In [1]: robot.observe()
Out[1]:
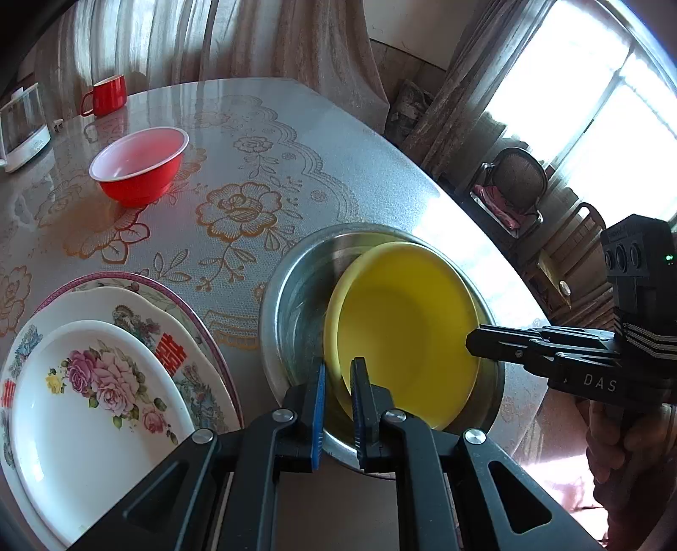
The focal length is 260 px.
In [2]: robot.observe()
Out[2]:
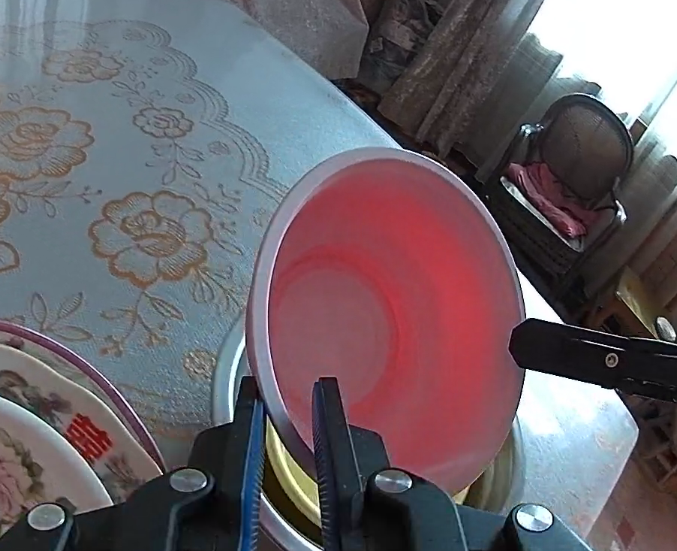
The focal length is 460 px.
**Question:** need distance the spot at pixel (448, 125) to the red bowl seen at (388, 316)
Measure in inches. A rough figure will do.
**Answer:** 94

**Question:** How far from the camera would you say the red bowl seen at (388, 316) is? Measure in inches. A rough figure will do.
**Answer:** 7

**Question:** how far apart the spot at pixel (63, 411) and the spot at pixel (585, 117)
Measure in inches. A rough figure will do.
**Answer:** 85

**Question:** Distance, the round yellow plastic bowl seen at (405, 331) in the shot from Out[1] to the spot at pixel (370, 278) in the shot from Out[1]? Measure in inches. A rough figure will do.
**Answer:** 2

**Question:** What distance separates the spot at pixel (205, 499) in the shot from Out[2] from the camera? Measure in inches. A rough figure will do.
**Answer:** 3

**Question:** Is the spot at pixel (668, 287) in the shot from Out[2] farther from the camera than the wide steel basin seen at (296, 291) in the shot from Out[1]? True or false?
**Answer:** true

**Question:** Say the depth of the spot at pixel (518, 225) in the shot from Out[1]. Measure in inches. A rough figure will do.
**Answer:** 57

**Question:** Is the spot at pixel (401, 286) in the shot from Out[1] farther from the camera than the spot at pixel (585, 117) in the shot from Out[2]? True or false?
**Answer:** false

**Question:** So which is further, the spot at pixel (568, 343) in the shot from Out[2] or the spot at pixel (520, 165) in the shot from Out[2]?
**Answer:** spot at pixel (520, 165) in the shot from Out[2]

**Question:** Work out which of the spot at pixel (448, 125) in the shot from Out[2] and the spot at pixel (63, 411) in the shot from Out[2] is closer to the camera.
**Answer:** spot at pixel (63, 411) in the shot from Out[2]

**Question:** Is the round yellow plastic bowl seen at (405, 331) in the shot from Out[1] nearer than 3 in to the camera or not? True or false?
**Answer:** false

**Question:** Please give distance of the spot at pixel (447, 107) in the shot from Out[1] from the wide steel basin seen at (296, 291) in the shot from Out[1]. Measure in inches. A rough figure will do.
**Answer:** 92

